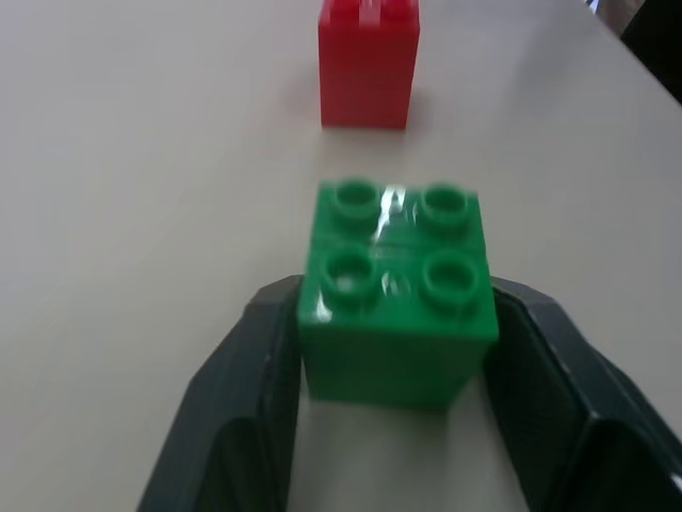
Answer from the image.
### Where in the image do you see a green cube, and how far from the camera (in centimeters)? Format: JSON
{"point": [396, 309], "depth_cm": 7.1}

